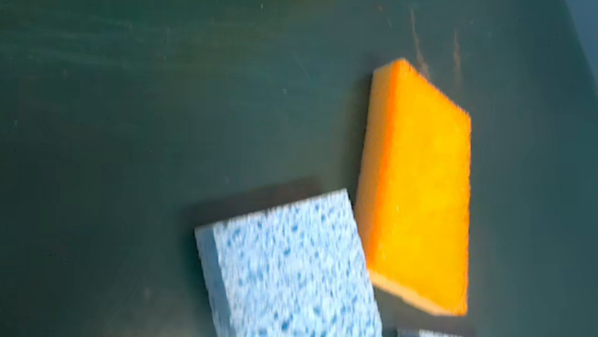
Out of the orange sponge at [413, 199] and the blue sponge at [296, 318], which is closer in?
The blue sponge
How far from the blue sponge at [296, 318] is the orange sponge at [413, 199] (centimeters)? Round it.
9 cm
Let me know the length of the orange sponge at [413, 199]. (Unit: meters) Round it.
0.12 m
